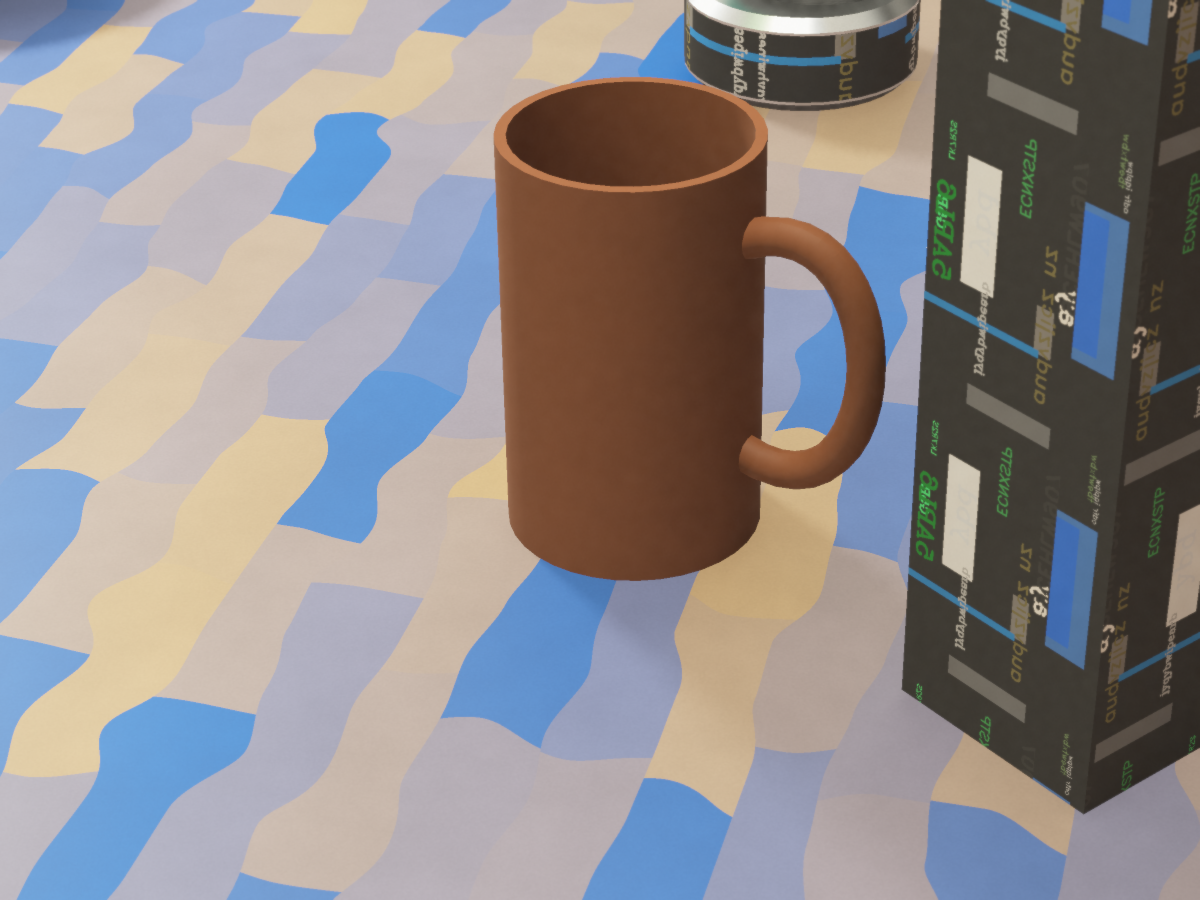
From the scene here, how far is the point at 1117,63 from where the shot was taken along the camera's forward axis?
19.76 inches

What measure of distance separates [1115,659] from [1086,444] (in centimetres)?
5.4

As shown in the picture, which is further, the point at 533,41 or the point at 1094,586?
the point at 533,41

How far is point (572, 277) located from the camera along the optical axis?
62.9cm

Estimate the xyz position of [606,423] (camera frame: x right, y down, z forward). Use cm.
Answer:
(0.2, -0.7, 64.8)

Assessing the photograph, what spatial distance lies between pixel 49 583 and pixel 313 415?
0.103m

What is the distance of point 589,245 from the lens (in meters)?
0.623

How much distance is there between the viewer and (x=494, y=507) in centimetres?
70.2

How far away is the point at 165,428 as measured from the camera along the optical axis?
74.0cm

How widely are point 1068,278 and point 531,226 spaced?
0.491ft

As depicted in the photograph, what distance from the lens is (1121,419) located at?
53.4 centimetres

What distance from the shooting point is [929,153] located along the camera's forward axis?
88.8 centimetres

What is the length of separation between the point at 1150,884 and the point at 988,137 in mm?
167

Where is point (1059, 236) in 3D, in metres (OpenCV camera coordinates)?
(0.094, -0.044, 0.531)

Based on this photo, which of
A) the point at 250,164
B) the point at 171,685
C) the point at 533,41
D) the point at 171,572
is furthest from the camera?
the point at 533,41

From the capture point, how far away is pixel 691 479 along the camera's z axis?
65.9 centimetres

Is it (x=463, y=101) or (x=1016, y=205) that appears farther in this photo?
(x=463, y=101)
